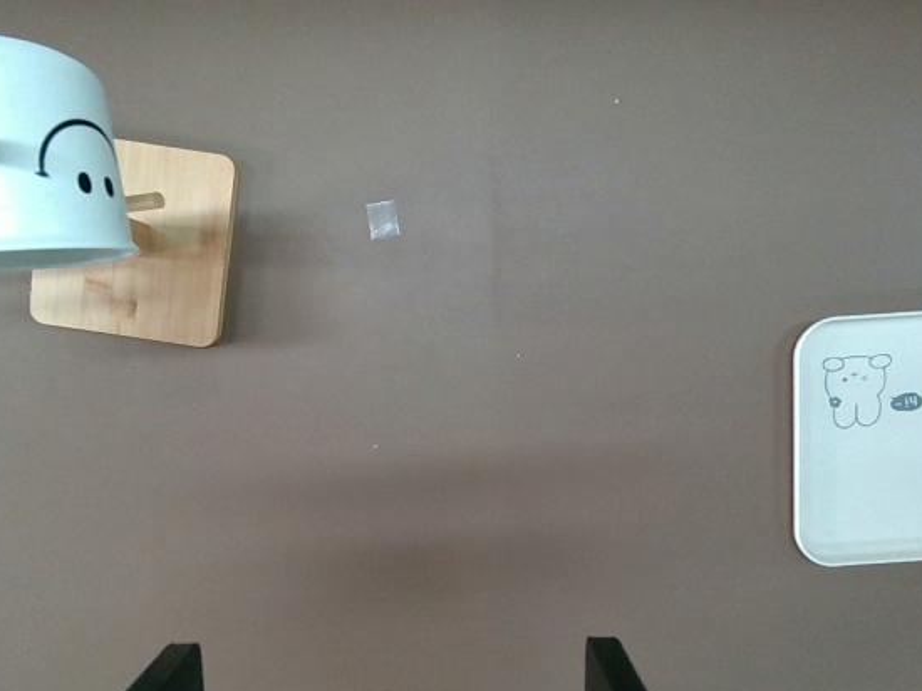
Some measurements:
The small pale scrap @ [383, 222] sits 0.442 m from the gripper's fingertips.
